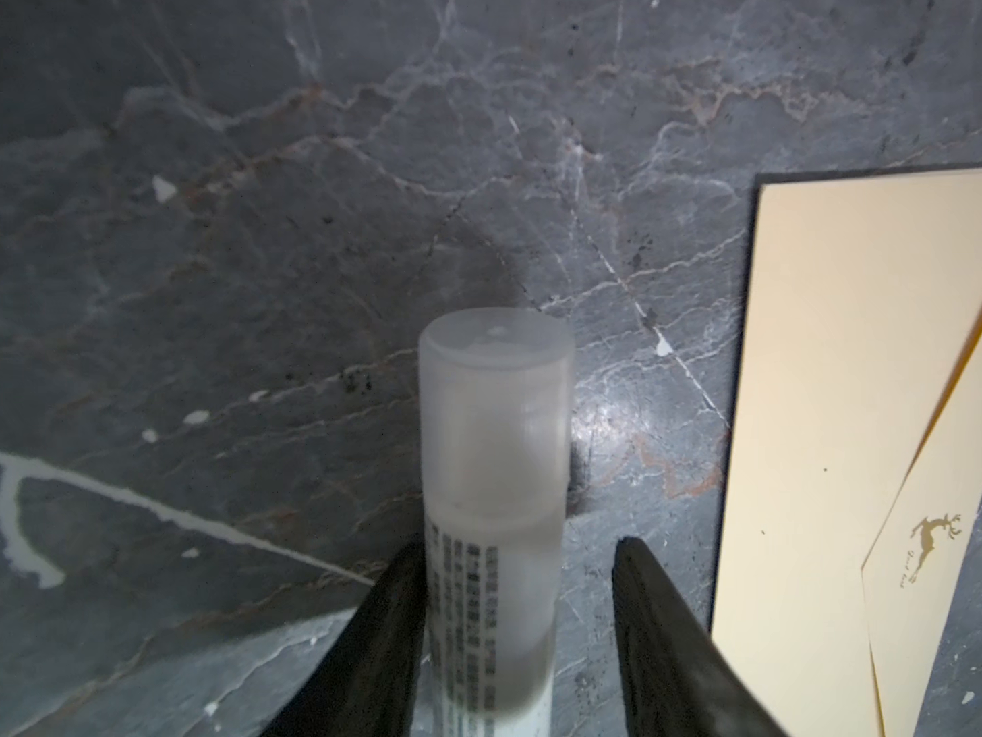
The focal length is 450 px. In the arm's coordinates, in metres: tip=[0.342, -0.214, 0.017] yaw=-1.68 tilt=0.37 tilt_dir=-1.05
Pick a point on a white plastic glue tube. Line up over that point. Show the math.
White plastic glue tube: at (496, 652)
Where the gripper would land: (516, 574)
Offset right in the picture ≈ -0.008 m
Offset up in the picture ≈ 0.001 m
Picture right, in the arm's axes = (cos(yaw), sin(yaw)) = (cos(-1.68), sin(-1.68)) = (-0.109, -0.994)
Picture up, in the arm's axes = (-sin(yaw), cos(yaw)) = (0.994, -0.109)
Move = offset right · picture right + offset up · picture up = -0.008 · (-0.109, -0.994) + 0.001 · (0.994, -0.109) = (0.002, 0.008) m
New position = tip + move = (0.342, -0.214) + (0.002, 0.008) = (0.344, -0.206) m
Length of the move = √(0.002² + 0.008²) = 0.008 m
Already lined up (within 0.02 m)? 0.008 < 0.02, so yes
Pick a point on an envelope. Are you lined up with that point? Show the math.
Envelope: at (896, 268)
Where the gripper would land: (516, 574)
Offset right in the picture ≈ 0.103 m
Offset up in the picture ≈ 0.055 m
Picture right, in the arm's axes = (cos(yaw), sin(yaw)) = (cos(-1.68), sin(-1.68)) = (-0.109, -0.994)
Picture up, in the arm's axes = (-sin(yaw), cos(yaw)) = (0.994, -0.109)
Move = offset right · picture right + offset up · picture up = 0.103 · (-0.109, -0.994) + 0.055 · (0.994, -0.109) = (0.043, -0.108) m
New position = tip + move = (0.342, -0.214) + (0.043, -0.108) = (0.385, -0.322) m
Length of the move = √(0.043² + (-0.108)²) = 0.116 m
Lined up (within 0.02 m)? 0.116 ≥ 0.02, so no
